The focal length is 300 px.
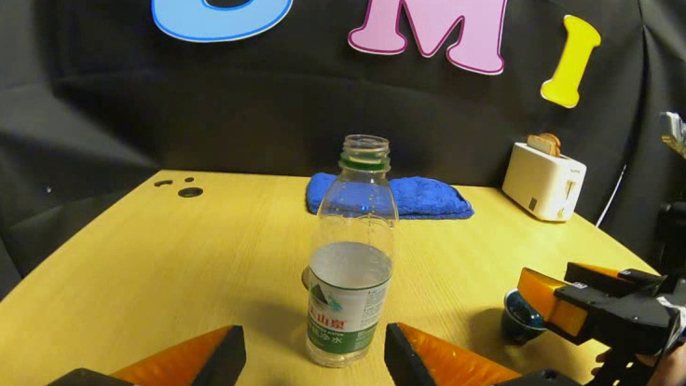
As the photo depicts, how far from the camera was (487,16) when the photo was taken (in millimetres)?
442

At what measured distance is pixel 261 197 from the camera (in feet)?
1.781

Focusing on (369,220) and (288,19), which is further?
(288,19)

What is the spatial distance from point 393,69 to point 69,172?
72.5cm

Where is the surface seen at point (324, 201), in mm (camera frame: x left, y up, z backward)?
(11, -6, -187)

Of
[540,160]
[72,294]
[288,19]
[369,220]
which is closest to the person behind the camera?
[369,220]

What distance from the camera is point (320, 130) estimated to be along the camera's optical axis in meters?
0.560

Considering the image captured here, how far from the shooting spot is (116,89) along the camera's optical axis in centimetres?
42.7

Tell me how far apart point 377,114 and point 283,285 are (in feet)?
1.290

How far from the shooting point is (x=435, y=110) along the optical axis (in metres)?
0.562

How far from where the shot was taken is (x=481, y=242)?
1.531ft

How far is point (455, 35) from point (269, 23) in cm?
34.1

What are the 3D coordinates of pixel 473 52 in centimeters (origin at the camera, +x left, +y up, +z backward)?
(-26.1, 30.9, -48.4)

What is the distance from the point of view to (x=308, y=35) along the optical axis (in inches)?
17.51

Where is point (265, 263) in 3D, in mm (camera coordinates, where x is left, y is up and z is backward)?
(100, -105, -369)

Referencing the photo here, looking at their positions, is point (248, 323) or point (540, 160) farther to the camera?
point (540, 160)

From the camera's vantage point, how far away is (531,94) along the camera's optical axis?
567 mm

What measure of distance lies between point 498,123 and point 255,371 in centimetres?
68.1

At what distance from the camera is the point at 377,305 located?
0.203 meters

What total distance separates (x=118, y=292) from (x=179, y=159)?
36.6cm

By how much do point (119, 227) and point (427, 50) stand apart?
25.29 inches

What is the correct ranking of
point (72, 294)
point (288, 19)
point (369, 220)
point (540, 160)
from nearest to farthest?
1. point (369, 220)
2. point (72, 294)
3. point (288, 19)
4. point (540, 160)
